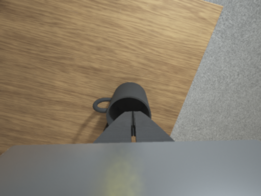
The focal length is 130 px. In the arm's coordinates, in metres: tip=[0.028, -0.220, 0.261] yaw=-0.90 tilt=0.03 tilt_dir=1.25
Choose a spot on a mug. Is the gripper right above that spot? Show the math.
Mug: at (125, 103)
Spot straight below the gripper: (132, 79)
Gap right in the image ≈ -0.023 m
Gap up in the image ≈ -0.062 m
Image right, in the arm's axes = (cos(yaw), sin(yaw)) = (cos(-0.90), sin(-0.90)) = (0.622, -0.783)
Image up, in the arm's axes = (-sin(yaw), cos(yaw)) = (0.783, 0.622)
Move = gap right × image right + gap up × image up = -0.023 × (0.622, -0.783) + (-0.062) × (0.783, 0.622) = (-0.063, -0.021) m
New position = tip + move = (0.028, -0.220) + (-0.063, -0.021) = (-0.035, -0.241) m
Distance to move = √((-0.063)² + (-0.021)²) = 0.066 m
Lined up (within 0.02 m)? 0.066 ≥ 0.02, so no
